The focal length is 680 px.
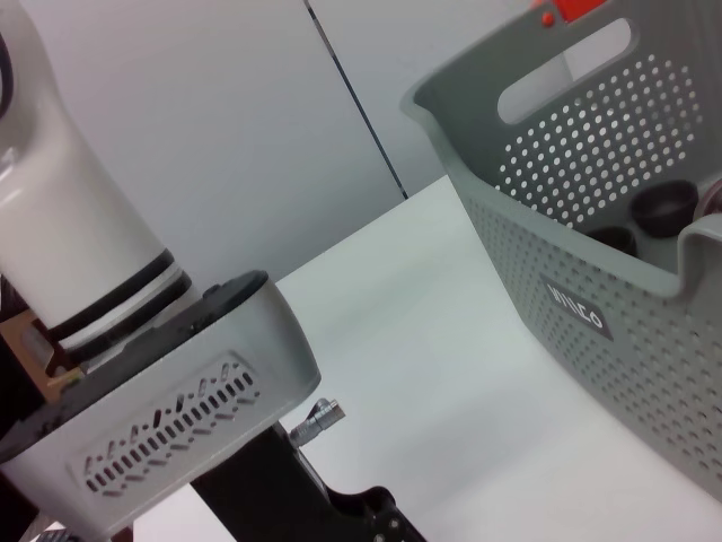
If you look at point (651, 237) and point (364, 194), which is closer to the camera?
point (651, 237)

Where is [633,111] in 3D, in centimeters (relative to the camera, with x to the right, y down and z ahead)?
(19.5, -12.1, 50.6)

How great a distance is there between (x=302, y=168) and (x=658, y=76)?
1.345ft

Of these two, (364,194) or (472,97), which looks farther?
(364,194)

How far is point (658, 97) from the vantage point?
0.51m

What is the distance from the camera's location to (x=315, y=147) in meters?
0.79

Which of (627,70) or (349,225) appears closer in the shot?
(627,70)

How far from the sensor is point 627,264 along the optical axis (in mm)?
253

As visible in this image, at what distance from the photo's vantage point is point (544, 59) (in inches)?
18.58

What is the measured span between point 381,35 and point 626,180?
0.35 metres

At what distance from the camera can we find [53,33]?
0.68m

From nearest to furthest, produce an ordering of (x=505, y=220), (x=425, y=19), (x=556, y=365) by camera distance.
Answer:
1. (x=505, y=220)
2. (x=556, y=365)
3. (x=425, y=19)

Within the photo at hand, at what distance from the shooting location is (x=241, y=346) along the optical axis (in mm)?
227

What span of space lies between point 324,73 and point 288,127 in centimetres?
7.1

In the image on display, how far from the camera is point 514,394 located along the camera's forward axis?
0.45 m

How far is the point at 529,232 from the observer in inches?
13.05

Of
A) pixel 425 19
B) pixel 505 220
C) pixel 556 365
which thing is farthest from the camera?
pixel 425 19

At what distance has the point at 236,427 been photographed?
23.6 centimetres

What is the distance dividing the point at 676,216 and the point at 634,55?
0.389 feet

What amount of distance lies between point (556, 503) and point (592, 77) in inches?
11.50

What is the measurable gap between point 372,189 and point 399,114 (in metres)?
0.09

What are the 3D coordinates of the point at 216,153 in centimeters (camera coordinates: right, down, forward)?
(-16.9, -13.6, 76.3)

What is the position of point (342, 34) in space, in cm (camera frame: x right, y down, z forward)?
(-2.7, -26.0, 74.1)
